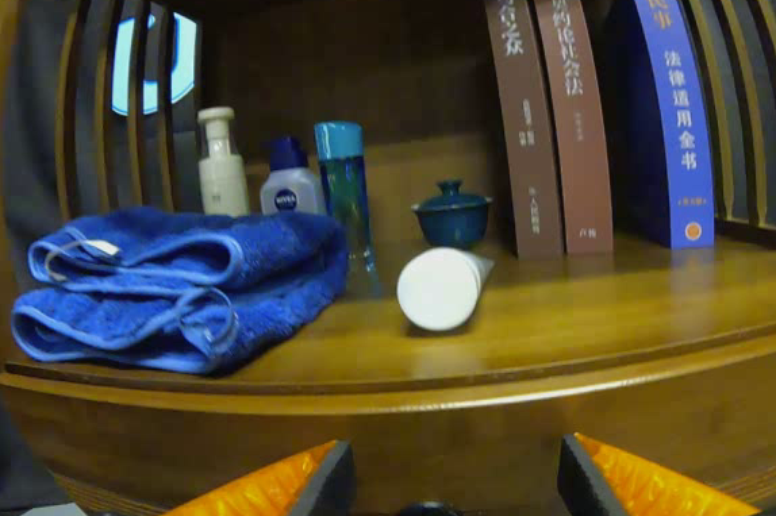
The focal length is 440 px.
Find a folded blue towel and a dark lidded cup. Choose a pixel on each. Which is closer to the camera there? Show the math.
Folded blue towel: pixel (179, 284), depth ≈ 18.2 cm
Dark lidded cup: pixel (452, 218), depth ≈ 37.0 cm
Depths: 18.2 < 37.0
Answer: folded blue towel
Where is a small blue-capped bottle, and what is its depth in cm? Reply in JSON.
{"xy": [291, 185], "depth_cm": 38.2}
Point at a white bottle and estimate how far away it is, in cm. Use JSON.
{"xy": [222, 161], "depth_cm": 35.9}
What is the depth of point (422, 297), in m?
0.200
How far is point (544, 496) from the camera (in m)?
0.141
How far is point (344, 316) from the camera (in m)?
0.241
